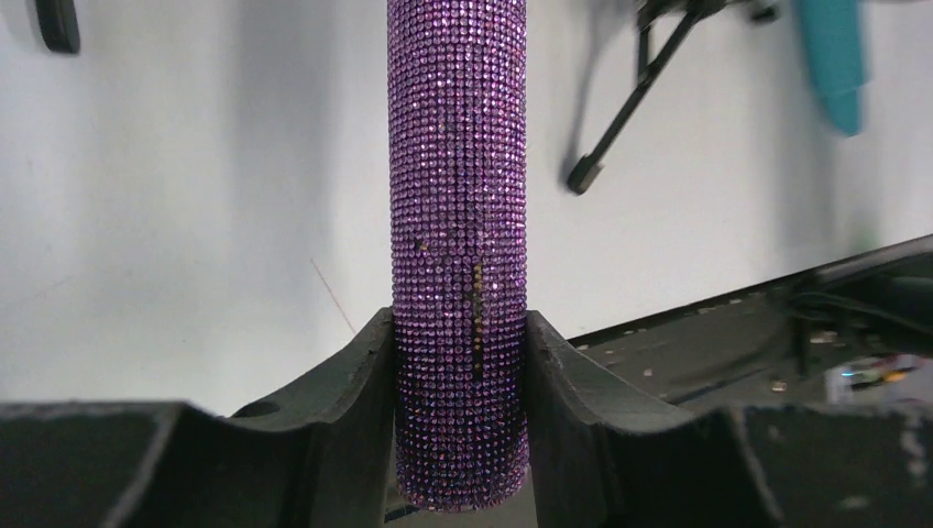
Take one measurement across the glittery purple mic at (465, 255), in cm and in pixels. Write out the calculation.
Physical span ≈ 3.6 cm
Endpoints: (393, 255), (525, 255)
Span in pixels = 525 - 393 = 132 px
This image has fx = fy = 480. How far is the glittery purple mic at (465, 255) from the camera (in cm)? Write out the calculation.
Distance = focal length · physical span / span in pixels = 480 · 3.6 / 132 = 13.1 cm
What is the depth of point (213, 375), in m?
0.209
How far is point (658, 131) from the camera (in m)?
0.295
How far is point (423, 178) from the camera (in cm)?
12.2
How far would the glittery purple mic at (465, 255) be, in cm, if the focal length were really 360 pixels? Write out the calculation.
Distance = focal length · physical span / span in pixels = 360 · 3.6 / 132 = 9.8 cm
